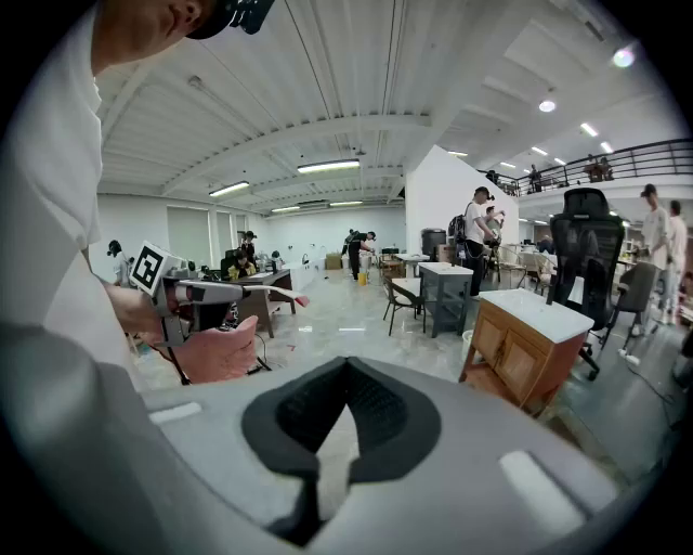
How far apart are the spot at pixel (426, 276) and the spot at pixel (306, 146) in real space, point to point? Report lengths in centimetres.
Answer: 298.3 centimetres
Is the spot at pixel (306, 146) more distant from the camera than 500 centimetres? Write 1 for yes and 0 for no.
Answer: 0
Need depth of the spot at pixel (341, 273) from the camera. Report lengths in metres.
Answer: 5.173 metres
